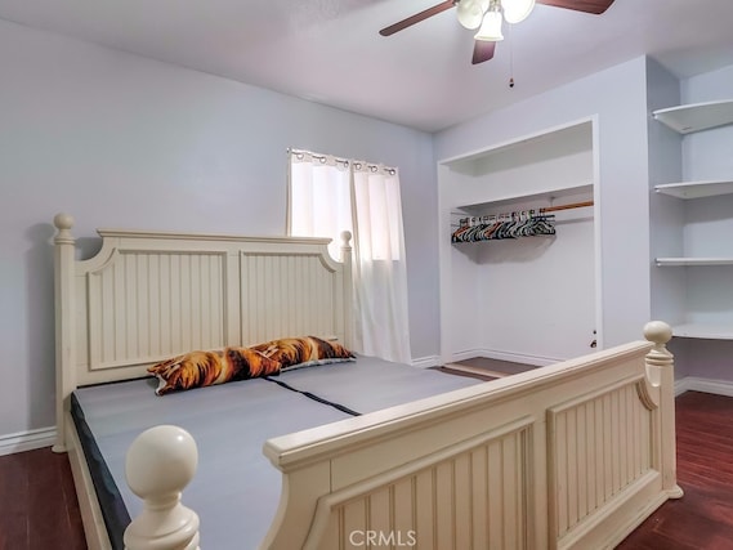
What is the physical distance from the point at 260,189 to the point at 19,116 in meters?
1.43

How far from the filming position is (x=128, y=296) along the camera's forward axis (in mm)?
2401

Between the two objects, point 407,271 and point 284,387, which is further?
point 407,271

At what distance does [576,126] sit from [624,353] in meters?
2.35

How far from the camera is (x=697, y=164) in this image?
10.7ft

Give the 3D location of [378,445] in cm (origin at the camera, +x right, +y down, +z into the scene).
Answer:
(2, 33, 82)

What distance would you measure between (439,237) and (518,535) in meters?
3.34

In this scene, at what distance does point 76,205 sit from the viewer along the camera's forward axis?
236 centimetres

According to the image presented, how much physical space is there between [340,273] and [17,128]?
2.17 metres

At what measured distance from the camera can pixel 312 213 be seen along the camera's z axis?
3281 mm

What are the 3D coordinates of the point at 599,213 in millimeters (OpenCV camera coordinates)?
(1693, -451, 3105)

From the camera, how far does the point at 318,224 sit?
3350 mm

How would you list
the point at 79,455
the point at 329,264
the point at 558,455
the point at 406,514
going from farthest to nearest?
the point at 329,264
the point at 79,455
the point at 558,455
the point at 406,514

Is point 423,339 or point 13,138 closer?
point 13,138

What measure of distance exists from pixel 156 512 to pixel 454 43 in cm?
275

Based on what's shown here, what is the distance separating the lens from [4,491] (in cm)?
176

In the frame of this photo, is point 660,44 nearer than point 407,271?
Yes

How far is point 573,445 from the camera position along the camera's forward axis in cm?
132

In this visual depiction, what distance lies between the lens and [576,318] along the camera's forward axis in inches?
153

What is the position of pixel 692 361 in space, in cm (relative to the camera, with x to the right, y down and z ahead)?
(256, 68, 339)

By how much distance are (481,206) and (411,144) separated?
1026 mm

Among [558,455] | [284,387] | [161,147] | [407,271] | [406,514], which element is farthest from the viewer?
[407,271]

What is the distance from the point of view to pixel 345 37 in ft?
8.06
